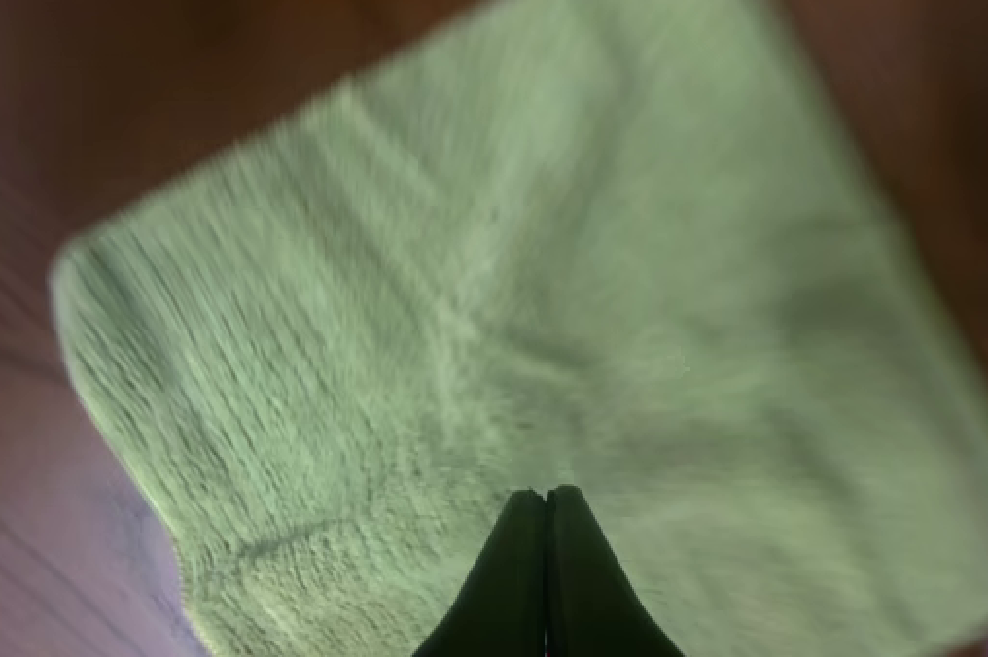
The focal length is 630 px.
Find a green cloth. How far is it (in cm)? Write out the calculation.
Location: (535, 275)
Opposite edges: (191, 614), (900, 228)
Span in the image = √((900 - 191)² + (614 - 228)²) = 807 px
Physical span ≈ 31.6 cm
Distance from the camera = focal length · physical span / span in the image = 630 · 31.6 / 807 = 24.7 cm
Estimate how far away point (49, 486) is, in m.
0.255
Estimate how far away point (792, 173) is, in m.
0.238
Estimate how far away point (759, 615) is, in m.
0.239
